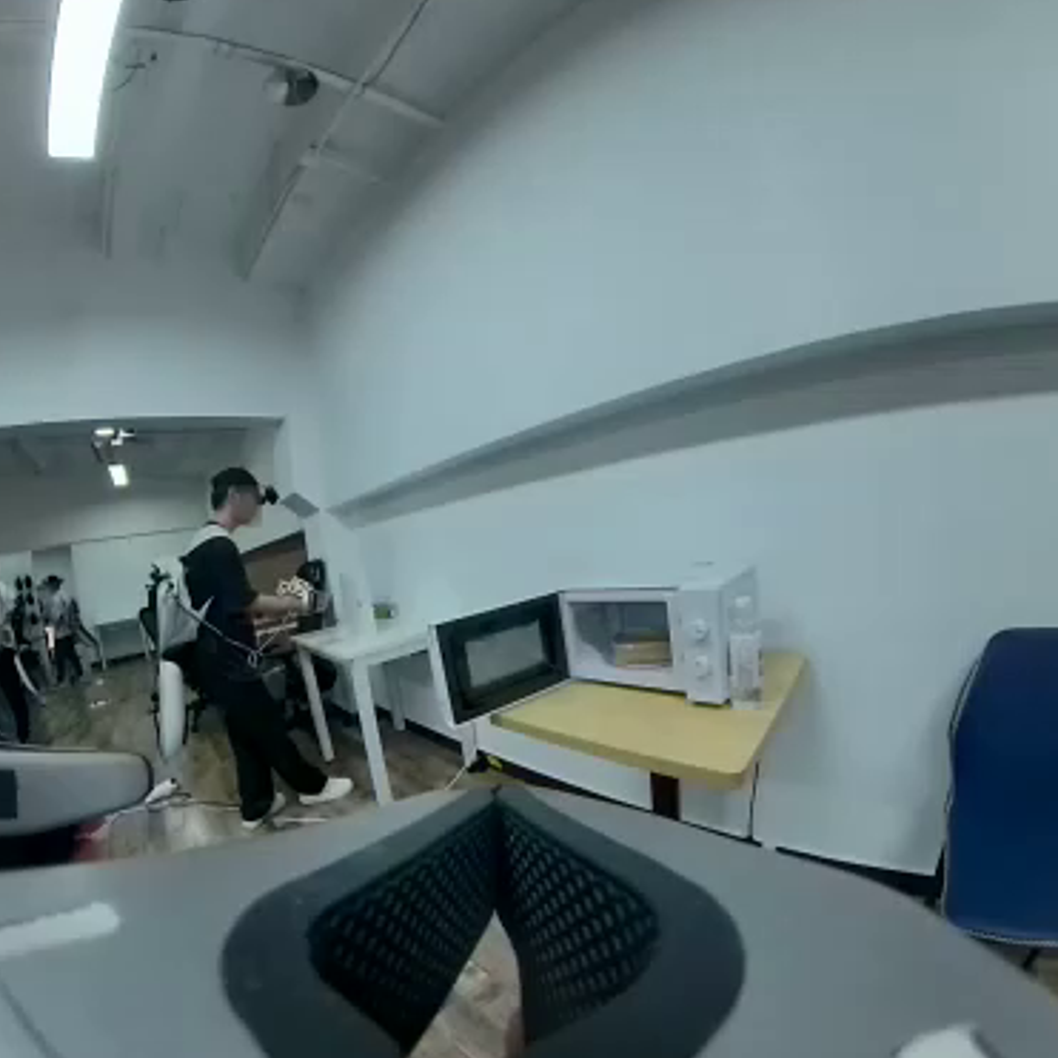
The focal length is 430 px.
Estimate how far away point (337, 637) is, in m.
2.158
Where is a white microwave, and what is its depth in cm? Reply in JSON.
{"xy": [625, 654], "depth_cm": 108.1}
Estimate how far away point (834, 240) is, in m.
0.666
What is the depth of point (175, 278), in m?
2.060
